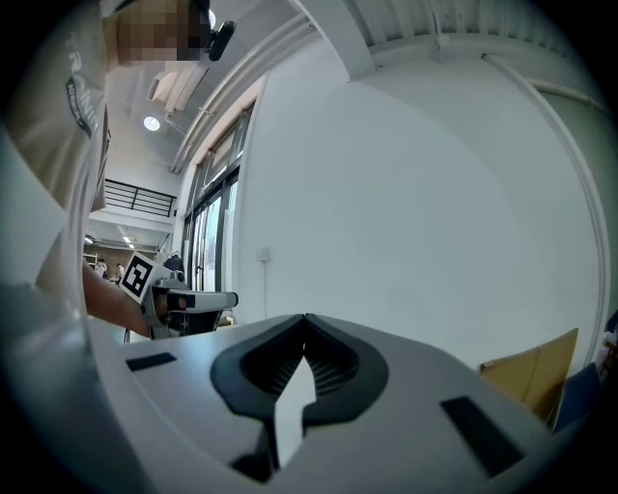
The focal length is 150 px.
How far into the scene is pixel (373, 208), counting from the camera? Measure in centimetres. approx. 54.4 cm
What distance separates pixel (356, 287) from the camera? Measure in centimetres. approx. 54.7 cm
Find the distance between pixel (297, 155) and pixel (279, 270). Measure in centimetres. approx. 68.9 cm
